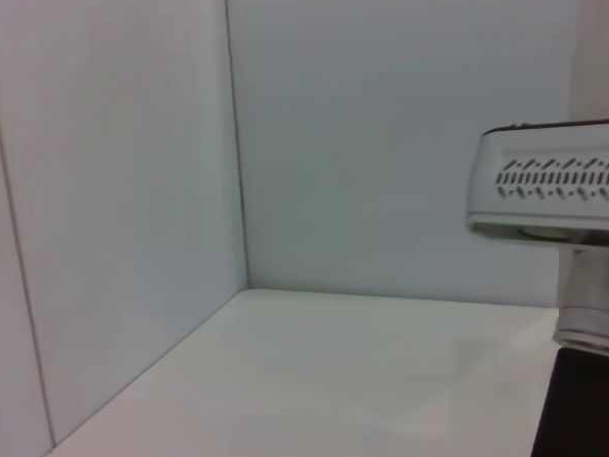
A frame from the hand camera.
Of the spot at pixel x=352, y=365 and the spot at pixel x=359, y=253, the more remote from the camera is the spot at pixel x=359, y=253.
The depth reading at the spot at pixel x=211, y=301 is 29.9 inches.
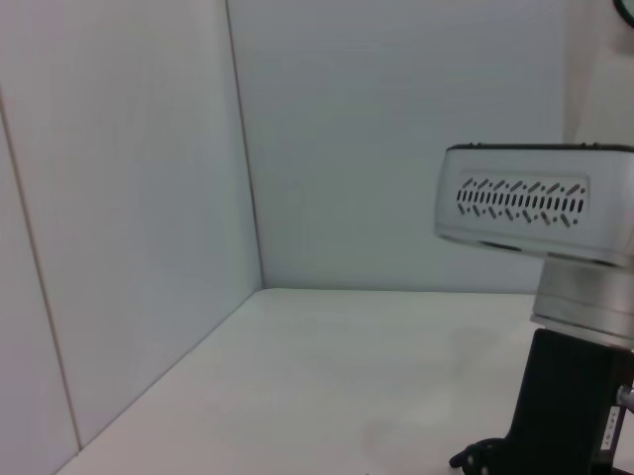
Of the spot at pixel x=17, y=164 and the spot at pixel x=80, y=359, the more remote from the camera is the spot at pixel x=80, y=359.
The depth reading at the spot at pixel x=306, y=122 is 29.8 inches.
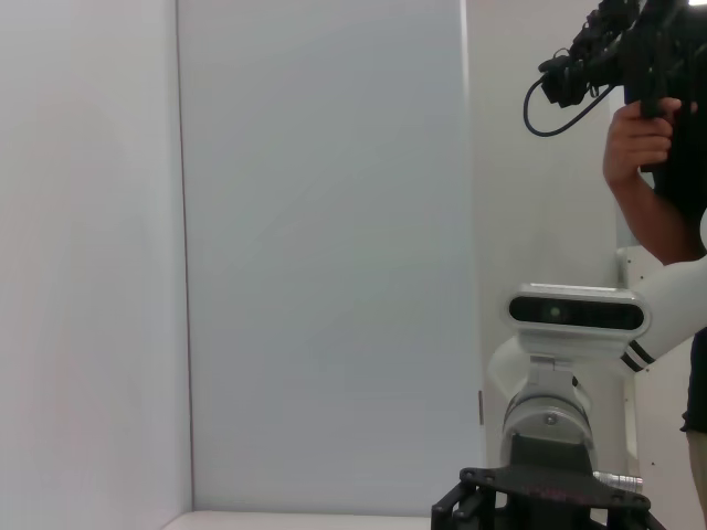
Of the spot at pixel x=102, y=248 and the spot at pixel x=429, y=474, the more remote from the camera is the spot at pixel x=429, y=474.
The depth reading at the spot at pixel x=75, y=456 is 27.3 inches.
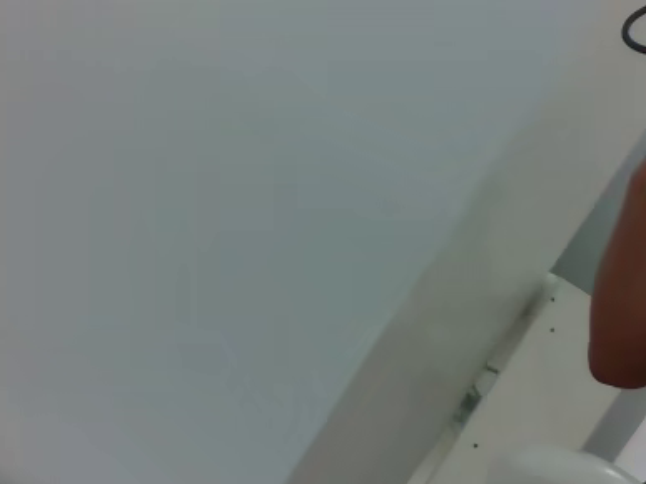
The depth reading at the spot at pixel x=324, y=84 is 26.3 inches.
